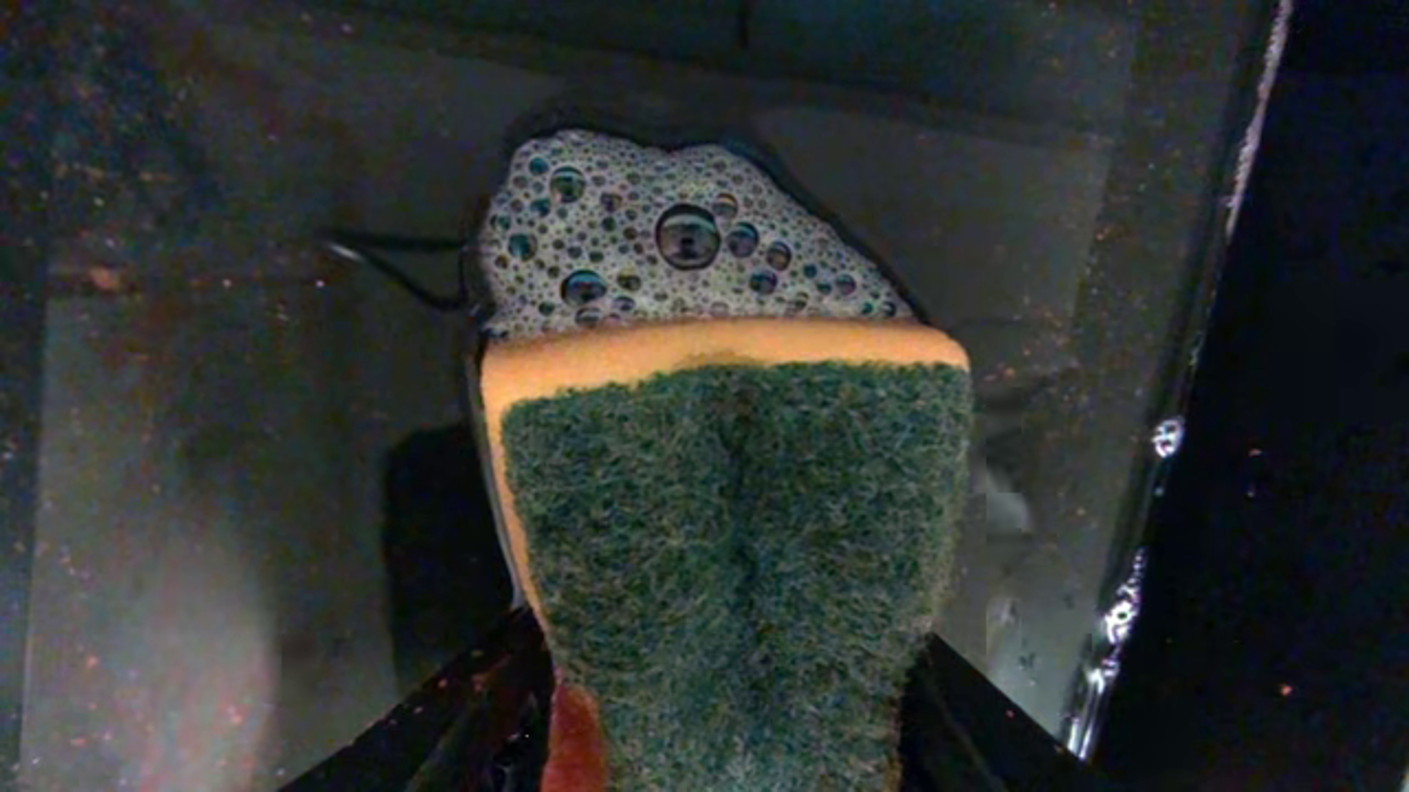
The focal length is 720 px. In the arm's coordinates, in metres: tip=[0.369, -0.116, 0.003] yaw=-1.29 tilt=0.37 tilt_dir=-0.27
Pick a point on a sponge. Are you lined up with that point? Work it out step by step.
Sponge: at (738, 553)
Going straight down, the gripper lands at: (704, 650)
Error right in the picture ≈ 0.000 m
Error up in the picture ≈ 0.019 m
Picture right, in the arm's axes = (cos(yaw), sin(yaw)) = (cos(-1.29), sin(-1.29)) = (0.277, -0.961)
Picture up, in the arm's axes = (-sin(yaw), cos(yaw)) = (0.961, 0.277)
Move = error right * picture right + error up * picture up = 0.000 * (0.277, -0.961) + 0.019 * (0.961, 0.277) = (0.018, 0.005) m
Goal = tip + move = (0.369, -0.116) + (0.018, 0.005) = (0.387, -0.111) m
Length of the move = sqrt(0.018^2 + 0.005^2) = 0.019 m
Lined up (within 0.02 m)? 0.019 < 0.02, so yes
